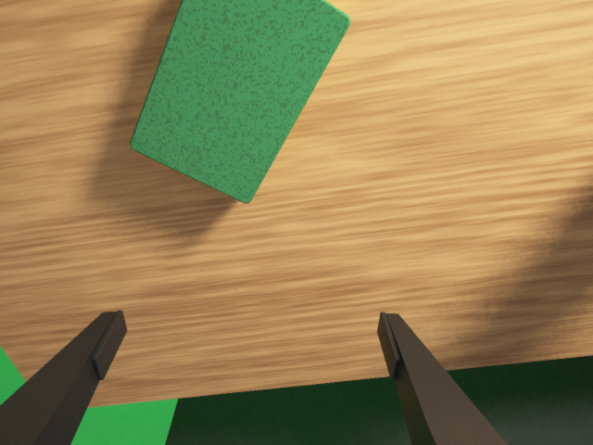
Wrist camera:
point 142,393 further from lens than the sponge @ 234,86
Yes

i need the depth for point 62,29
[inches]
7.7

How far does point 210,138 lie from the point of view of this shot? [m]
0.198

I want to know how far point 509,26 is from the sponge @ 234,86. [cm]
14.2

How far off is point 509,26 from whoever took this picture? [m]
0.197

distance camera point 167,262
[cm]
26.8

